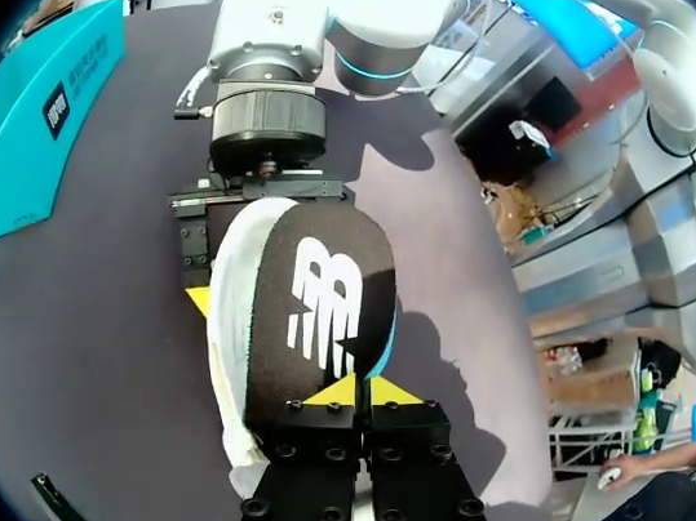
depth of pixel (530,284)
around 63.7 centimetres
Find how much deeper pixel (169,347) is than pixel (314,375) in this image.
around 7.8 centimetres
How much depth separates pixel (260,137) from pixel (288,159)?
around 4.0 centimetres
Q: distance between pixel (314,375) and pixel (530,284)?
around 74.1 centimetres
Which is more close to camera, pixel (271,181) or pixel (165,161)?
pixel (271,181)
